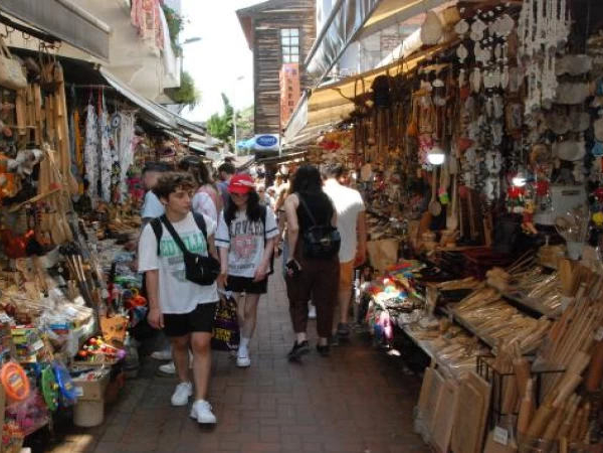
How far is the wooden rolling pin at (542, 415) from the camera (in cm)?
285.9
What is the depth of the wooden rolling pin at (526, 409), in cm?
293.8
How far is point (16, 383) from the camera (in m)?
3.615
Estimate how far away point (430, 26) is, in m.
4.449
